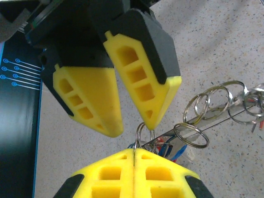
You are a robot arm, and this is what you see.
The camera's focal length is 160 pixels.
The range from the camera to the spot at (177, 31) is 31 centimetres.
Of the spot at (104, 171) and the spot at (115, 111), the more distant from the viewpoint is the spot at (115, 111).
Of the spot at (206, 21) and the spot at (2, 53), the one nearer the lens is the spot at (206, 21).
